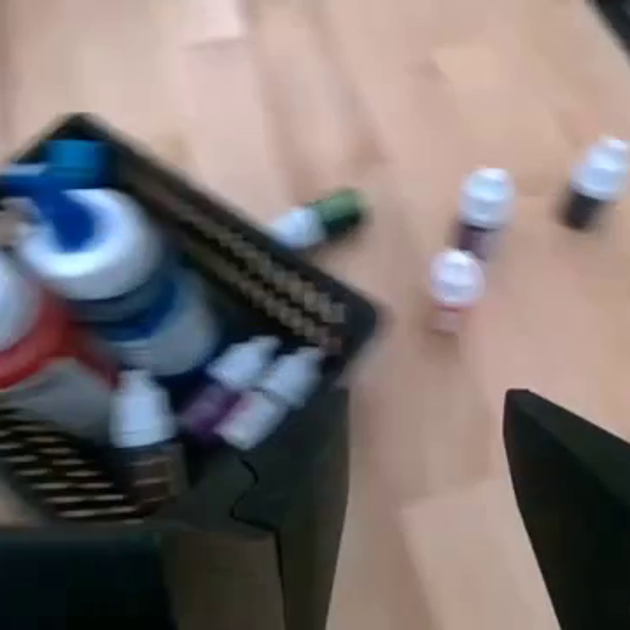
Q: Along the hand's own axes, what displacement gets it to the blue-capped bottle?
A: left 8.6 centimetres, up 2.2 centimetres, forward 5.0 centimetres
